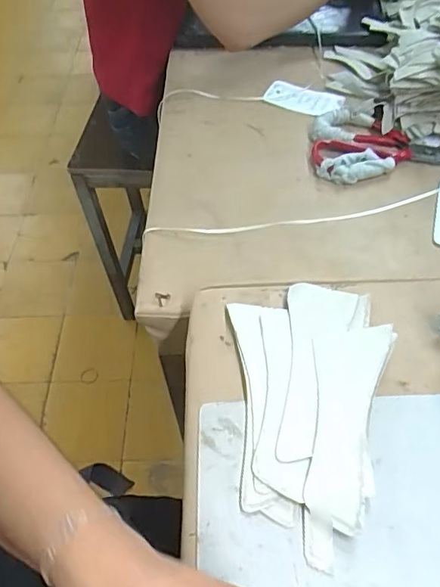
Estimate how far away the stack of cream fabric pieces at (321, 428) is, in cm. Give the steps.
Opposite edges: (308, 283), (330, 573)
Real span ~ 22.0 cm
Span in the image = sqrt((330 - 308)**2 + (573 - 283)**2) = 291 px
Focal length ~ 520 px
Depth = focal length * real span / span in the image = 520 * 22.0 / 291 = 39.3 cm
